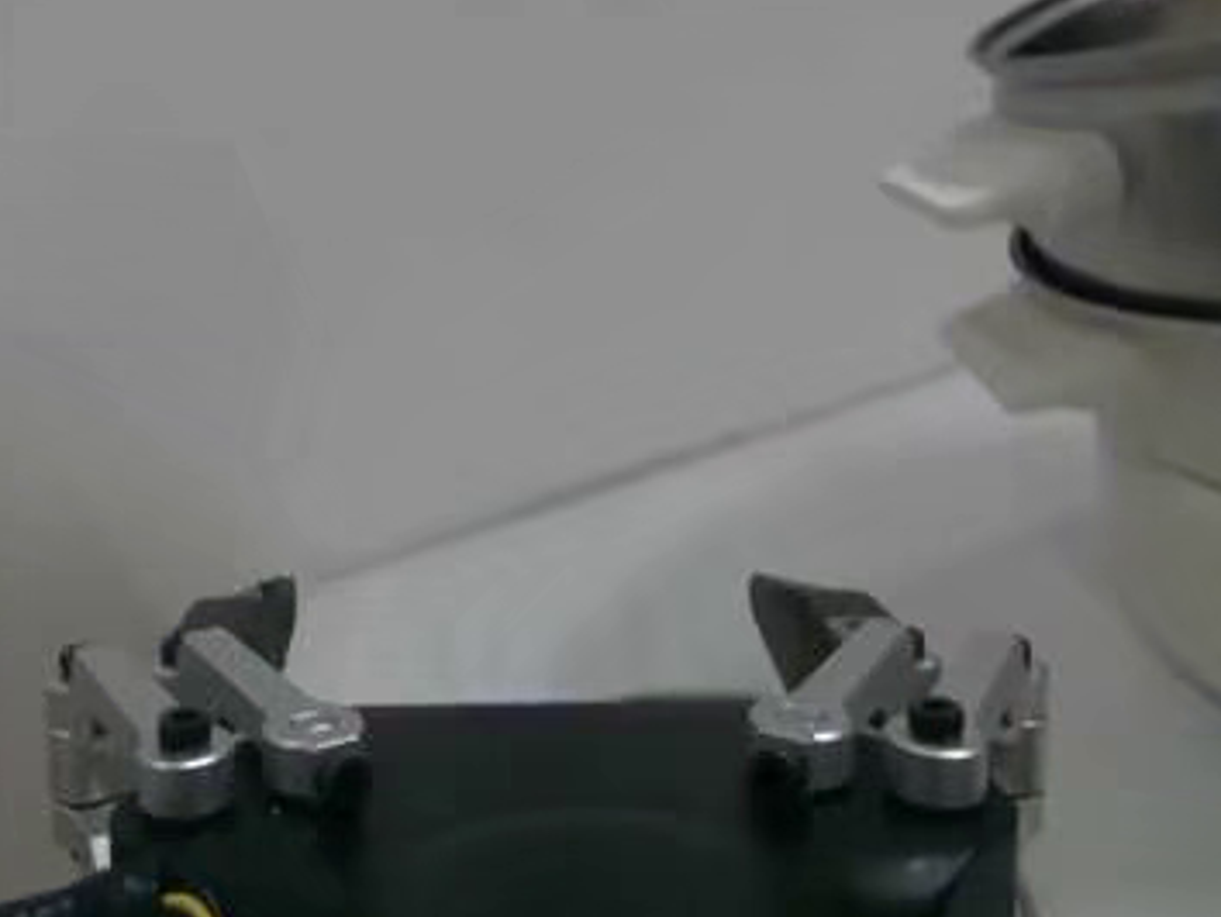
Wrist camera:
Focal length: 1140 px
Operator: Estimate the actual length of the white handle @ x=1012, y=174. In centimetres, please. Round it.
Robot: ~7 cm
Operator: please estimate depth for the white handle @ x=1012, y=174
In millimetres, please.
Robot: ~309 mm
